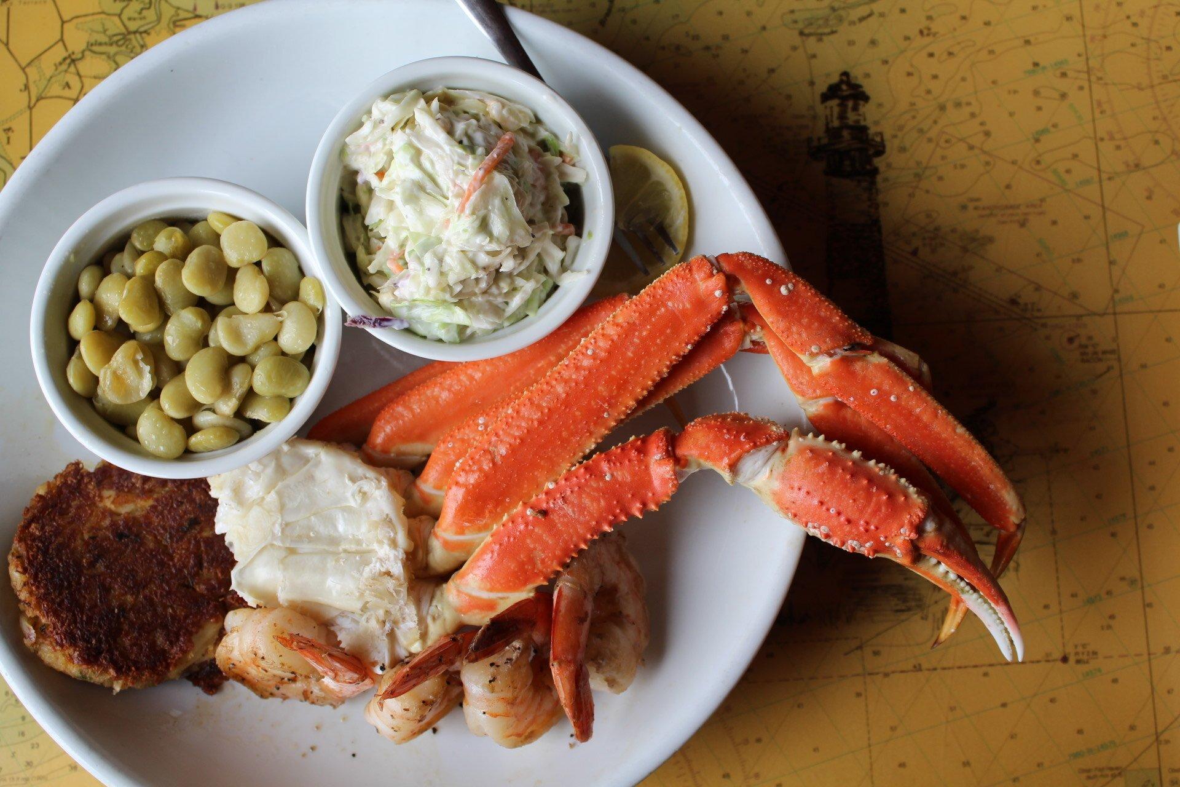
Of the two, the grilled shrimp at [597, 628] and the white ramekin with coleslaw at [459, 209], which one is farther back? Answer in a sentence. Between the grilled shrimp at [597, 628] and the white ramekin with coleslaw at [459, 209], the one lying at greater depth is the grilled shrimp.
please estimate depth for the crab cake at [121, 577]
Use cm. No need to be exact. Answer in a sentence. The z-distance from the camera to the crab cake at [121, 577] is 31 cm.
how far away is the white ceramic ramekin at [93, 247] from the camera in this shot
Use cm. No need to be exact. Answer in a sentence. Measured from the camera, the white ceramic ramekin at [93, 247] is 30 cm away.
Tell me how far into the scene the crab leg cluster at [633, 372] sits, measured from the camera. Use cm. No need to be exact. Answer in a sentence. Along the camera's viewing axis, the crab leg cluster at [633, 372] is 29 cm out.
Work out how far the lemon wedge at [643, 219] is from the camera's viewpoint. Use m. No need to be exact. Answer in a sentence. The camera sees the lemon wedge at [643, 219] at a depth of 0.33 m.
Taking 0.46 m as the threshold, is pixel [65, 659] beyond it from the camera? no
